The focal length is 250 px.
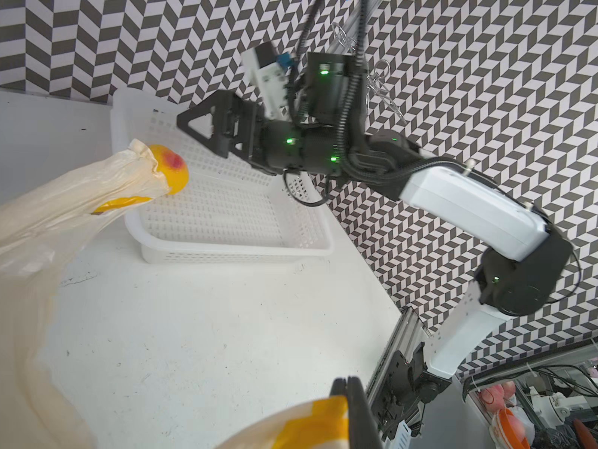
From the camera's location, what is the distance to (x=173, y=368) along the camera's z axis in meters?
0.34

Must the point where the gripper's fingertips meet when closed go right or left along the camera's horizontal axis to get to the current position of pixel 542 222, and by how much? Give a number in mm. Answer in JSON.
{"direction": "right", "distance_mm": 275}

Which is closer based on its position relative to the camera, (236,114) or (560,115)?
(236,114)

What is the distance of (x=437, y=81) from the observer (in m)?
0.62

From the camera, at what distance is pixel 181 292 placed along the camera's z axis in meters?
0.41

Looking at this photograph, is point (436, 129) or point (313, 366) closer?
point (313, 366)

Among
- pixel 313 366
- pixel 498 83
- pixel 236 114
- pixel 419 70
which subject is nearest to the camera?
pixel 236 114

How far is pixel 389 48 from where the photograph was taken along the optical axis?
674mm

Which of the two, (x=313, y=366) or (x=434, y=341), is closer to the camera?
(x=434, y=341)

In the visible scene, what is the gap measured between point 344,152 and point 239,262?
0.967ft

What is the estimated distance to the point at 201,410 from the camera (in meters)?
0.33

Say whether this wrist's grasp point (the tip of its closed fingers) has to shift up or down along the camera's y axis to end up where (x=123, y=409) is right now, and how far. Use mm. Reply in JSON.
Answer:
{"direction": "down", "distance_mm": 139}

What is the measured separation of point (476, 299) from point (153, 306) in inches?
17.99

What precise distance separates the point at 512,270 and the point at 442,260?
44.4cm

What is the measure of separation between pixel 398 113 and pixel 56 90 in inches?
27.79

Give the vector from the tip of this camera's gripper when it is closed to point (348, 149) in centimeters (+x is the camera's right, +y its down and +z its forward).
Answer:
(5.0, -13.7, 20.5)

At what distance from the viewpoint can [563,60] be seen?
476mm

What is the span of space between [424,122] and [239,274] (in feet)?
1.95

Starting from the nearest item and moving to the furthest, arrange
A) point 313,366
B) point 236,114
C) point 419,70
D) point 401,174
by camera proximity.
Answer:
1. point 401,174
2. point 236,114
3. point 313,366
4. point 419,70

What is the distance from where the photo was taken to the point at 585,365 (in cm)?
52.8

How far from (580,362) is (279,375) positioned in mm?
752

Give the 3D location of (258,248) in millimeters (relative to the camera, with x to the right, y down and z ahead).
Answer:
(-67, 40, 440)

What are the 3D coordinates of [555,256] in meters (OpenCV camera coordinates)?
(0.292, 0.033, 0.251)

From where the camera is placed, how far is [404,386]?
0.46 meters

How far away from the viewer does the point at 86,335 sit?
31.8 centimetres

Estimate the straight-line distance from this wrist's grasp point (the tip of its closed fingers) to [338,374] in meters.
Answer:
0.46

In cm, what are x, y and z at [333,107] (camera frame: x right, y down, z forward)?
(4.1, -12.5, 29.1)
